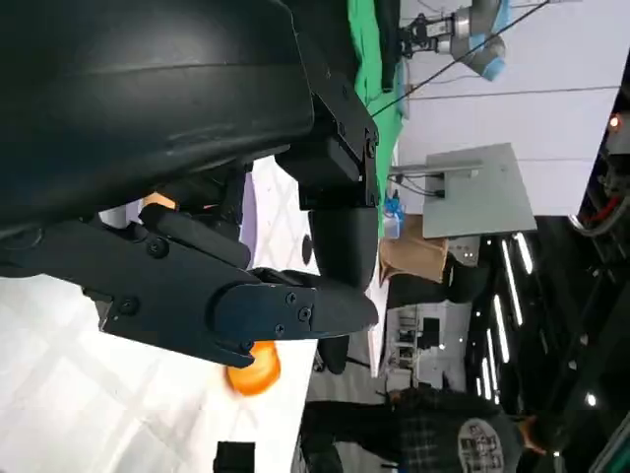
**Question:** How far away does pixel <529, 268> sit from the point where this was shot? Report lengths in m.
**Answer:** 4.85

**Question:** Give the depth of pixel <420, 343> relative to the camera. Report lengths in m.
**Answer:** 5.36

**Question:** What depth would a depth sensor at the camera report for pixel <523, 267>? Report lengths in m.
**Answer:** 5.08

